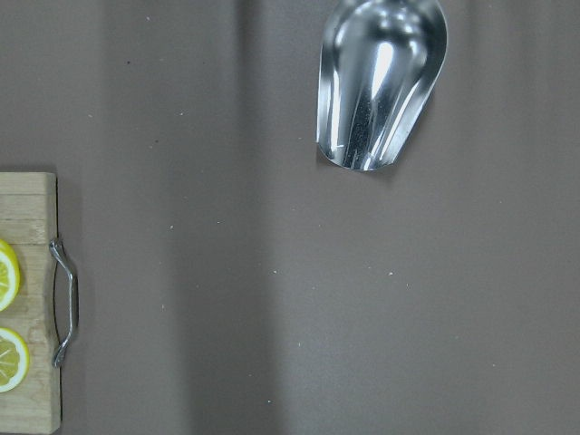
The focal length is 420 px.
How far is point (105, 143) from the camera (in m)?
0.385
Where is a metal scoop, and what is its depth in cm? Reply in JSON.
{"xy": [383, 45], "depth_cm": 33.7}
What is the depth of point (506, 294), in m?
0.366
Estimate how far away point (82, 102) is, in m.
0.386
